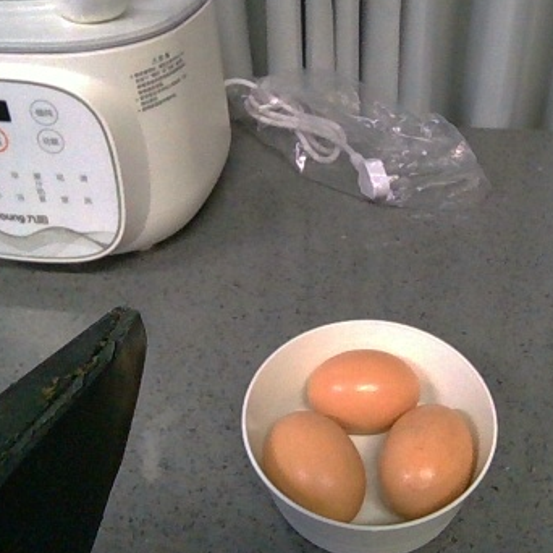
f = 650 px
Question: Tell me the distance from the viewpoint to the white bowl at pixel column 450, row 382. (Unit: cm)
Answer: Looking through the camera, the white bowl at pixel column 450, row 382 is about 32.8 cm away.

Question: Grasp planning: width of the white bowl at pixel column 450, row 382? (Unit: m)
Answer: The white bowl at pixel column 450, row 382 is approximately 0.116 m in width.

